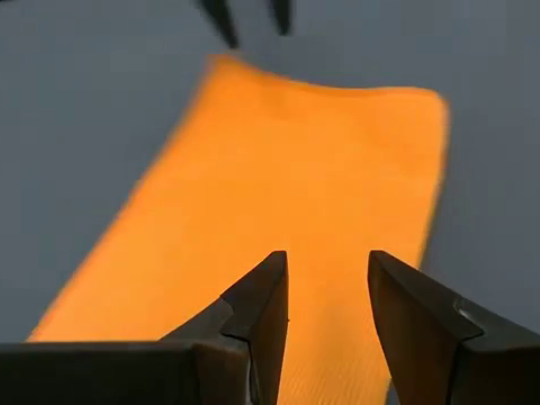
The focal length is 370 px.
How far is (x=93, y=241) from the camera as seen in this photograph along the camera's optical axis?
0.684ft

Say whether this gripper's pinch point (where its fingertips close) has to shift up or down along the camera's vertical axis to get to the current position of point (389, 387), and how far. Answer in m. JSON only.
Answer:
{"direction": "down", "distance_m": 0.050}

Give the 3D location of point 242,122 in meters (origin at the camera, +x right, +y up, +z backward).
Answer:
(-0.018, 0.054, -0.245)

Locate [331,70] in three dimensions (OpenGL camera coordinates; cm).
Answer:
(4.5, 9.6, -26.2)

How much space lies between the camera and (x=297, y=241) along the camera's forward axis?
0.598ft

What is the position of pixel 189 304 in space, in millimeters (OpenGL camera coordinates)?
(-38, -48, -173)

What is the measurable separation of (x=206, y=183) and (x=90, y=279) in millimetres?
79

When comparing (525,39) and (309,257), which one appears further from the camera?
(525,39)

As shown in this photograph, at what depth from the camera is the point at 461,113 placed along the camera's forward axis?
0.213m

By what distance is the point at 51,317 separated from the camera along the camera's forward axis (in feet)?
0.603

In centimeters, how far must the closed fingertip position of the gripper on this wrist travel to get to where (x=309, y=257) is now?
6.7

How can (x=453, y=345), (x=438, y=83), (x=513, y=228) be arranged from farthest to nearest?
(x=438, y=83), (x=513, y=228), (x=453, y=345)

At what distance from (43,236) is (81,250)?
31mm

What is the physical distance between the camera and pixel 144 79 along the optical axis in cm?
30.2

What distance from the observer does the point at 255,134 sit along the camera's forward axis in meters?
0.235

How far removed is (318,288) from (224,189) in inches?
3.25

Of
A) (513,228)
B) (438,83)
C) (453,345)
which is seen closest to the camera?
(453,345)

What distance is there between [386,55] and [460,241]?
0.157m

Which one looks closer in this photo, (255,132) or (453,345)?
(453,345)

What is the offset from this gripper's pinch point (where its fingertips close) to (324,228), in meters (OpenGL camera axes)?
(0.011, 0.007, -0.075)

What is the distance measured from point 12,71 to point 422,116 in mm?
366

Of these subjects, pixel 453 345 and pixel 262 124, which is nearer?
pixel 453 345

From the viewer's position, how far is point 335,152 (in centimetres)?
21.2

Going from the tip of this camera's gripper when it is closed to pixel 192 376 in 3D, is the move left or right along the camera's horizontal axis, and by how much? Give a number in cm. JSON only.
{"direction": "left", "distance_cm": 2.5}

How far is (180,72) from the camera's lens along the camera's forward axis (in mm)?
298

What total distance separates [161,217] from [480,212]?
16.9 centimetres

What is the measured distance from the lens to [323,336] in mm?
151
